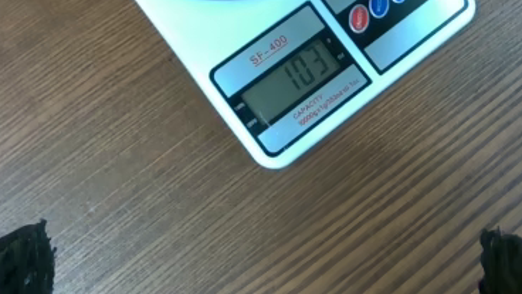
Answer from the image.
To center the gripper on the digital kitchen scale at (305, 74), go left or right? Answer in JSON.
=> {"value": "right"}
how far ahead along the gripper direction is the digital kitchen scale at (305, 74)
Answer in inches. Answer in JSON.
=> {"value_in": 5.9}
